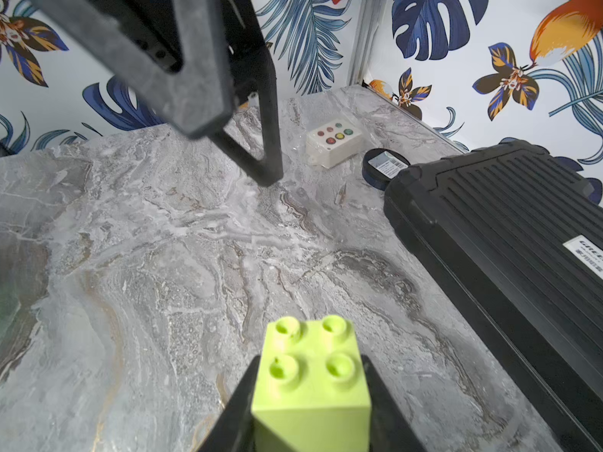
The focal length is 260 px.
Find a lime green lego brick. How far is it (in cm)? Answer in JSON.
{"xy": [310, 409], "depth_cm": 7.5}
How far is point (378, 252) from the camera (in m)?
0.34
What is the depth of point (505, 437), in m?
0.23
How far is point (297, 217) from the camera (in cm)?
35.6
